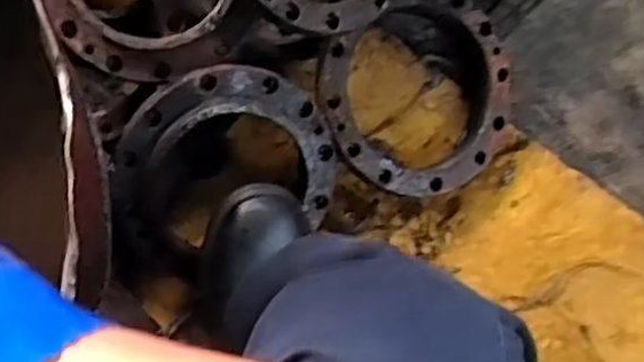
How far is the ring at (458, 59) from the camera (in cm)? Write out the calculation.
Endpoints: (414, 0), (414, 198)
Actual size ≈ 19.3 cm
Apparent size = 198 − 0 = 198 px
Focal length ≈ 810 px
Distance from the camera = focal length × actual size ÷ apparent size = 810 × 19.3 ÷ 198 = 79.0 cm
